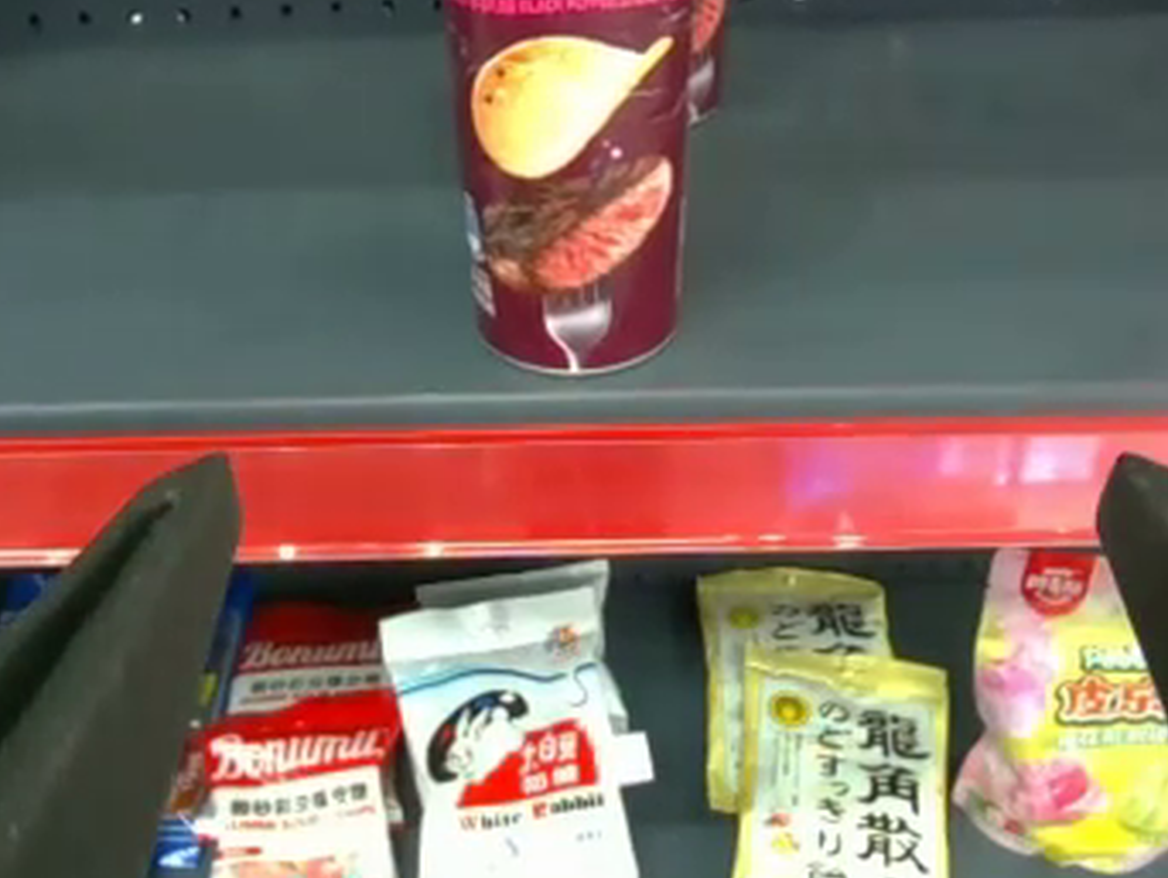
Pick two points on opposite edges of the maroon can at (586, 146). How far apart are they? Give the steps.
Real size ≈ 6.0 cm
Endpoints: (462, 146), (684, 146)
Size in the image = 684 - 462 = 222 px
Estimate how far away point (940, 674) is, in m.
0.74
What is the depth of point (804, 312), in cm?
36.2
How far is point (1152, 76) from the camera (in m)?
0.49
